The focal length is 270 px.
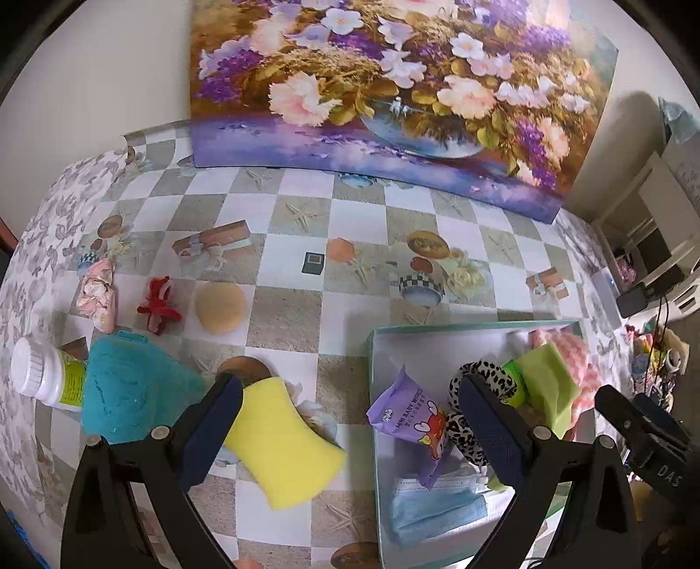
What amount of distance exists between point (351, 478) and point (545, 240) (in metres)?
0.430

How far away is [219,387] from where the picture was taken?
94mm

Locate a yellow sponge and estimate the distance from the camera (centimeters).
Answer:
(280, 442), 17.2 centimeters

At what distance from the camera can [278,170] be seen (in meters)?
0.319

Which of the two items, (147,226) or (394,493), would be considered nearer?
(394,493)

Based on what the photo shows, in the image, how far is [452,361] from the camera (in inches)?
9.54

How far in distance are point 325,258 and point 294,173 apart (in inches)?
5.47

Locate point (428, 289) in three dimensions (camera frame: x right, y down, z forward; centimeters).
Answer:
(8.5, -1.2, 27.5)

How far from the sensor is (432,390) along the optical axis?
0.229m

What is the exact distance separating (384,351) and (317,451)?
10.6cm

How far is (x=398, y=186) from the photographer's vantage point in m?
0.335

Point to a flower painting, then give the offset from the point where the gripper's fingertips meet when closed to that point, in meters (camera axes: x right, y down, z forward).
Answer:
(394, 88), offset (0.054, -0.283, 0.109)

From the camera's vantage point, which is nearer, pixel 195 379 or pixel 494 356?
pixel 195 379

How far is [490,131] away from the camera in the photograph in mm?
266

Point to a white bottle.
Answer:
(40, 377)

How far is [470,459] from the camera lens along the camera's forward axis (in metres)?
0.178

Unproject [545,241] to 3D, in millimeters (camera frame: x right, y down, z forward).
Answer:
(318, -95, 343)

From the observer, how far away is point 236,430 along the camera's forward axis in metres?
0.170

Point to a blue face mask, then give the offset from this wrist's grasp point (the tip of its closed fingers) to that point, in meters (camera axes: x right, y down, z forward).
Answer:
(433, 504), offset (0.071, 0.134, 0.037)

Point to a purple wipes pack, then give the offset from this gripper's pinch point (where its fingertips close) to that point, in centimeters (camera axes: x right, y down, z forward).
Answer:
[407,412], offset (4.3, 4.7, 5.2)

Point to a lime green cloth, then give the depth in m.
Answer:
(547, 385), 0.197 m

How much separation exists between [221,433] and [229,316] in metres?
0.165

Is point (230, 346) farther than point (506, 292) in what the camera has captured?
No
